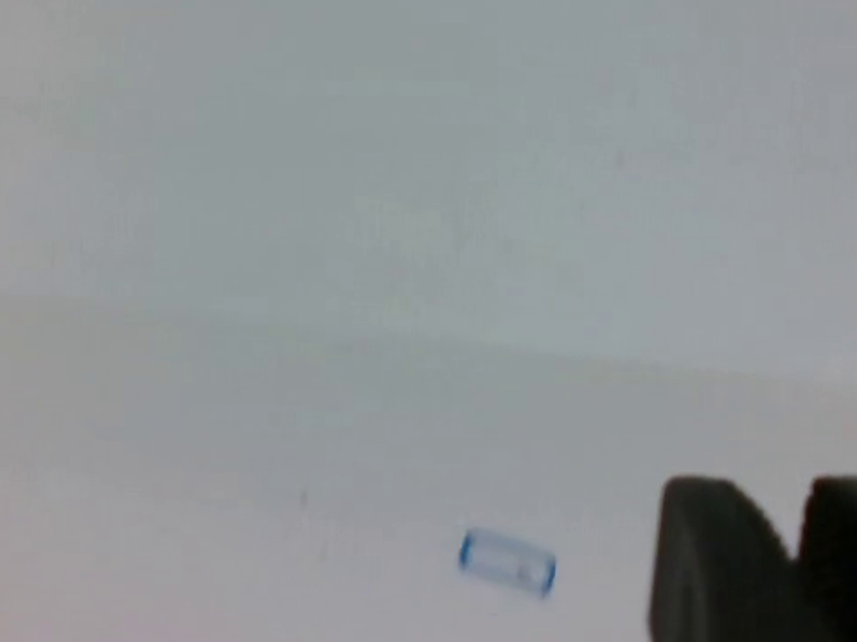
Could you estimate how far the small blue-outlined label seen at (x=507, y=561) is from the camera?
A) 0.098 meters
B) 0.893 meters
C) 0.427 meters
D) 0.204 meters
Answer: C) 0.427 meters
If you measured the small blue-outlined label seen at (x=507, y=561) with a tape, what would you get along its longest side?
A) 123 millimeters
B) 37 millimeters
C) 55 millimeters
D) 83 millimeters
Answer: B) 37 millimeters
